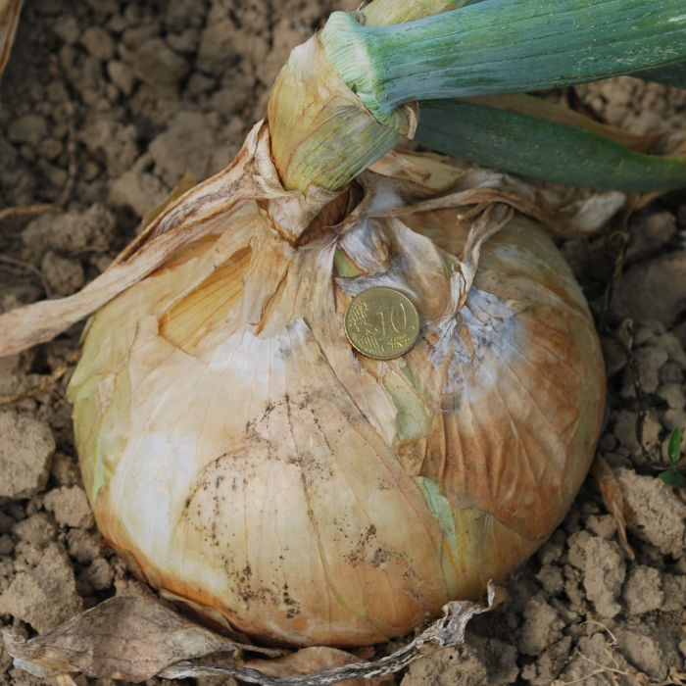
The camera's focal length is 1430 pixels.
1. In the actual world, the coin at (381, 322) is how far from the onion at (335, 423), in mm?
29 millimetres
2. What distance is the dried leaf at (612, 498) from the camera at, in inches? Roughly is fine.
16 inches
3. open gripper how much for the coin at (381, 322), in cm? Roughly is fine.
2 centimetres
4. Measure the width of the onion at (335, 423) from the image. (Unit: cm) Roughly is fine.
14 centimetres
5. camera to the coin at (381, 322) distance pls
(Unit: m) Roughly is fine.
0.37 metres
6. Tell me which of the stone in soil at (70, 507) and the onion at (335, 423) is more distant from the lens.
The stone in soil
